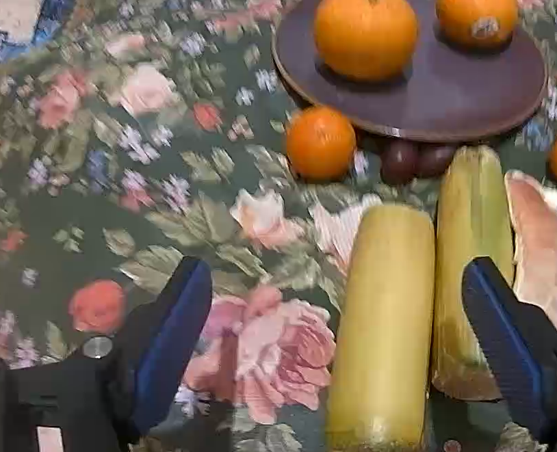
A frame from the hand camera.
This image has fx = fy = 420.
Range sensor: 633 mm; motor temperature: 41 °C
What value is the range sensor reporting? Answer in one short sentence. The range sensor reads 633 mm.
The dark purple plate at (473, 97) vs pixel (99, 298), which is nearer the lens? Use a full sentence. Between pixel (99, 298) and the dark purple plate at (473, 97), the nearer to the camera turns out to be pixel (99, 298).
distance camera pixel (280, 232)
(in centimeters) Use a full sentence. The distance from the camera to pixel (280, 232) is 20.4cm.
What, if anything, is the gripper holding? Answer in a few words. Nothing, it's open and empty.
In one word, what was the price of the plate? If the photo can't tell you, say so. Unknown
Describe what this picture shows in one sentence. An open gripper is above a dark floral cloth with orange fruits, a dark plate, and thick yellow-green cylindrical pieces on it.
